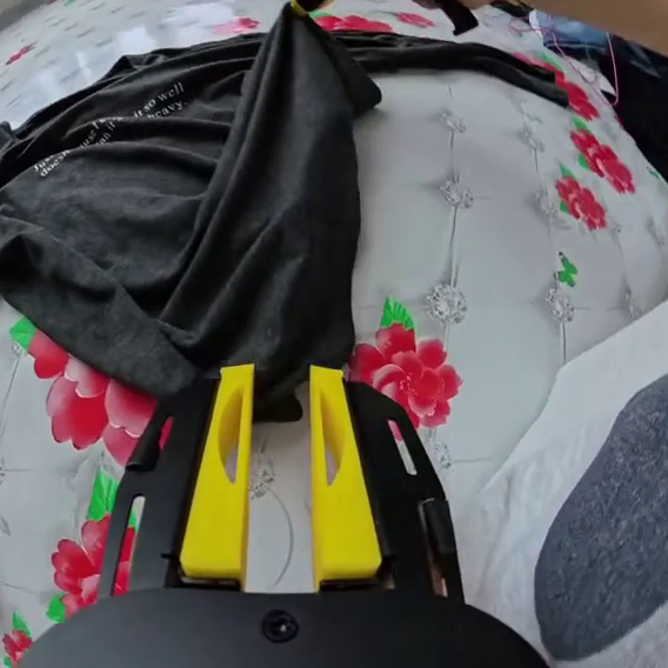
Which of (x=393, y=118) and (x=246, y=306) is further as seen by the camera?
(x=393, y=118)

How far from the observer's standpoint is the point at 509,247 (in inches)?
10.75

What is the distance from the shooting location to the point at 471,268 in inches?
10.22

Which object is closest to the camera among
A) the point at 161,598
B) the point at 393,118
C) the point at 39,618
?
the point at 161,598

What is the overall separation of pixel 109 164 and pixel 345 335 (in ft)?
0.922

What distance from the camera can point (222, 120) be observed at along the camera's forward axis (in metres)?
0.278

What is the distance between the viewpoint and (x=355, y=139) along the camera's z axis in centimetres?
29.3

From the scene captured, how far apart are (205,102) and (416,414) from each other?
36.3cm

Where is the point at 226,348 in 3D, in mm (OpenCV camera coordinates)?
(-71, 9, 211)

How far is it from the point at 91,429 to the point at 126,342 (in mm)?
70

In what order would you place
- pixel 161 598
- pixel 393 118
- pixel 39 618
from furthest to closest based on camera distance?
1. pixel 393 118
2. pixel 39 618
3. pixel 161 598

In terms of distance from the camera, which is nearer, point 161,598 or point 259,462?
point 161,598

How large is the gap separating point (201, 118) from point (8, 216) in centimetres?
22.4

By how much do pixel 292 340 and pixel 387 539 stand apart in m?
0.153

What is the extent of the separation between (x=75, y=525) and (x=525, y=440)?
13.43 inches

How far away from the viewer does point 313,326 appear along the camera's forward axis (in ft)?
0.706

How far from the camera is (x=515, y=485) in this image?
0.676ft

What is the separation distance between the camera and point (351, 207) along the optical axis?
0.799 ft

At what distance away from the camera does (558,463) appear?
214 mm

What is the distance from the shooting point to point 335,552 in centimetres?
6.1

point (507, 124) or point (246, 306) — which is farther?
point (507, 124)

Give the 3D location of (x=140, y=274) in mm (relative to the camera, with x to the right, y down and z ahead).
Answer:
(-142, -47, 218)

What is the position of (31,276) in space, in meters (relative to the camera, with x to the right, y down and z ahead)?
(-0.257, -0.057, 0.207)
